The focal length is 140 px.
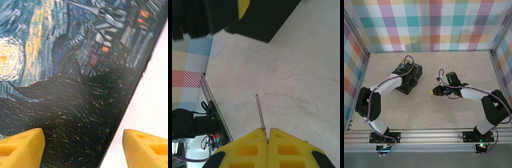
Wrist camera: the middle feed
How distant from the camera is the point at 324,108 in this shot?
0.538 ft

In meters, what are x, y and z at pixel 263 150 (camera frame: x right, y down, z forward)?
(0.003, 0.031, 0.063)

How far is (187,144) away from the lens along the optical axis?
2.947 ft

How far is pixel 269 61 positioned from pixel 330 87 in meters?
0.129

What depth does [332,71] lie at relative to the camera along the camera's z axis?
0.159 m

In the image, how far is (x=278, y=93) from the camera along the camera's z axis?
23.4 centimetres

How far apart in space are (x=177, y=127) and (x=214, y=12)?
34.6 cm

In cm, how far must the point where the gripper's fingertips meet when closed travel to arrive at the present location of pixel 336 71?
11.8

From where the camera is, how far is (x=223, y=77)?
18.03 inches

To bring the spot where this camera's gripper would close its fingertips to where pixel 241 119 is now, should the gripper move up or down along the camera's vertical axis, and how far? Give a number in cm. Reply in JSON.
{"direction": "down", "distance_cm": 5.1}

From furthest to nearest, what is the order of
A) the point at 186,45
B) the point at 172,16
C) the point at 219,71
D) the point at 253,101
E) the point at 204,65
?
the point at 204,65 → the point at 186,45 → the point at 219,71 → the point at 253,101 → the point at 172,16

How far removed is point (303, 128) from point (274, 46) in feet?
0.492

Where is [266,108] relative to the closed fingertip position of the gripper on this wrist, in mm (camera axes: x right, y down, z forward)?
(12, 10, 166)

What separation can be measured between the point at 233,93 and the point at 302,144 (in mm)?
328

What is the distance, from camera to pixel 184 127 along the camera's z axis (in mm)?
385

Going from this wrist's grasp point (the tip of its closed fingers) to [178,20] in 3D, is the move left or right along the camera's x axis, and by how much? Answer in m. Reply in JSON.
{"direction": "left", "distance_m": 0.079}

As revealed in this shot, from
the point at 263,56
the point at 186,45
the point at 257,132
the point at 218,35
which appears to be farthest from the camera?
the point at 186,45

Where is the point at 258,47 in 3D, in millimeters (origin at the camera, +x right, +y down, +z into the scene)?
(5, -78, 295)

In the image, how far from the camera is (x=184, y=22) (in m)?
0.135

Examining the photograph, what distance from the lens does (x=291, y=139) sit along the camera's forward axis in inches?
2.85

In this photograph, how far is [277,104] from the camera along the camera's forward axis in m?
0.233

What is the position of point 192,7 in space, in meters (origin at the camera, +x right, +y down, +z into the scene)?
(-0.058, -0.070, 0.131)

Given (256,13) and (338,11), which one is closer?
(338,11)

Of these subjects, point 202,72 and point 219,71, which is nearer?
point 219,71

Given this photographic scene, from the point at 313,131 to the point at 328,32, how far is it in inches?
5.10

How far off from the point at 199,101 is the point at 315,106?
63.5 centimetres

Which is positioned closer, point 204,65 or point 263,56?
point 263,56
